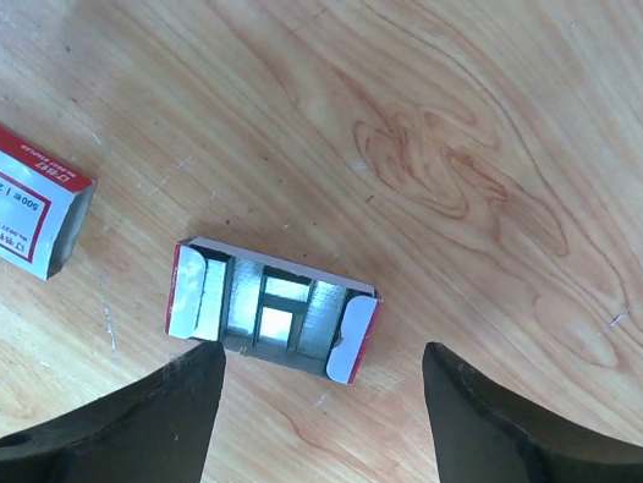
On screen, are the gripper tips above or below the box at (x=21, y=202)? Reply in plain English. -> The gripper tips appear below the box at (x=21, y=202) in the photo.
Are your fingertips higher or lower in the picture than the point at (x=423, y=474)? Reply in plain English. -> In the picture, the fingertips appear higher than the point at (x=423, y=474).
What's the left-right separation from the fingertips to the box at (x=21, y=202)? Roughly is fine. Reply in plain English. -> Should be 10 centimetres left.
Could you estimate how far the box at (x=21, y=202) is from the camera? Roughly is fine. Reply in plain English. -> I'd say 15 centimetres.
